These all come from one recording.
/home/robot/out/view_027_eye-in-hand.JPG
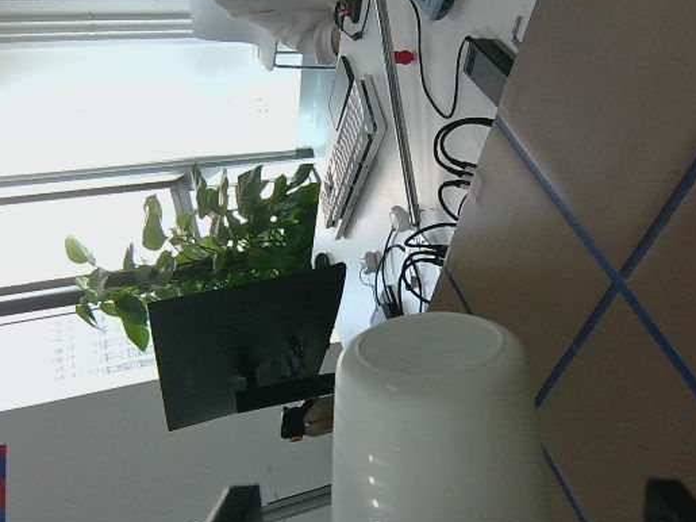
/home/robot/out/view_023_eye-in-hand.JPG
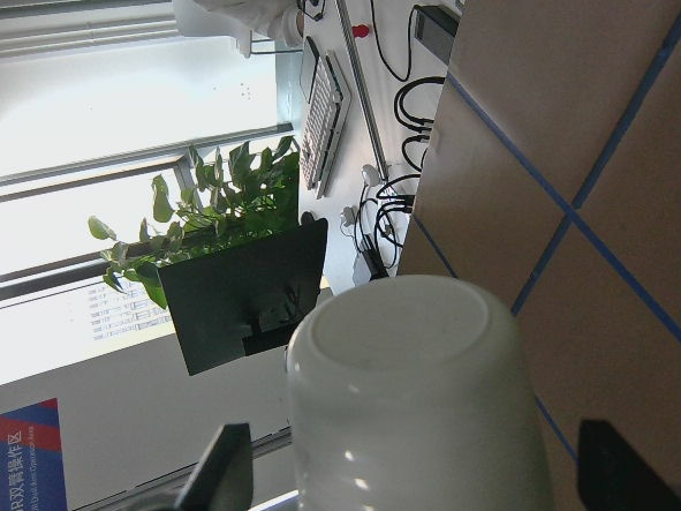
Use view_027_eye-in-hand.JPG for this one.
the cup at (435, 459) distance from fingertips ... 3.4 centimetres
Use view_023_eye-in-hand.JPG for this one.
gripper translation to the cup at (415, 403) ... 0.0 centimetres to the right; 1.6 centimetres up; 1.5 centimetres back
